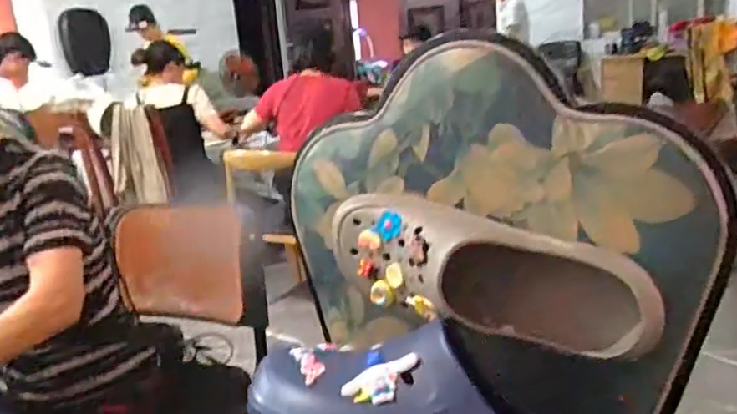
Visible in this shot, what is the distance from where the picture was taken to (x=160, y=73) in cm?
265.0

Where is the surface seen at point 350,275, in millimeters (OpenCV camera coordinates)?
(-17, 65, 574)

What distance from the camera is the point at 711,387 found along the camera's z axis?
5.796 ft

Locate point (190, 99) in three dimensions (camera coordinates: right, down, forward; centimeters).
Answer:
(-75.6, -45.7, 255.5)

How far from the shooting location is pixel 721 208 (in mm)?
465

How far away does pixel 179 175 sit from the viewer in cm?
274.3

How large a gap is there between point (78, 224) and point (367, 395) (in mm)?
715

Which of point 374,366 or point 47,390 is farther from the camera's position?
point 47,390

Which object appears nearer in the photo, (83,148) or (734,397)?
(734,397)

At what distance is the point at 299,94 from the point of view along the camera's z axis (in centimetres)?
238.7

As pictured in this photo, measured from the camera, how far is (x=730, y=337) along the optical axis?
1.83 meters

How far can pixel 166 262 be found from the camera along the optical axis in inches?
100.44

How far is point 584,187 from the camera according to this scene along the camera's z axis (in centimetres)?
50.1

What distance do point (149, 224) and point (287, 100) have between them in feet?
2.53

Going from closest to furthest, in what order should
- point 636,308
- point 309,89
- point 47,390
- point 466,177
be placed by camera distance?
point 636,308
point 466,177
point 47,390
point 309,89

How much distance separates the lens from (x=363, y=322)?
65.5cm

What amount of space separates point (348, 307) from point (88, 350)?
0.67 metres

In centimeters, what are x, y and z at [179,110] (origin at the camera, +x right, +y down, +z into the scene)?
(-81.3, -41.5, 258.1)

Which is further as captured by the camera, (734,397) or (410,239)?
(734,397)

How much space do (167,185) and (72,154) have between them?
549mm

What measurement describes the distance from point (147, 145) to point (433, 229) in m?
2.08

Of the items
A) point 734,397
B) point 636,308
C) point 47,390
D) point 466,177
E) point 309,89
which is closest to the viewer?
point 636,308

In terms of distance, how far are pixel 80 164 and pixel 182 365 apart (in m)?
1.66
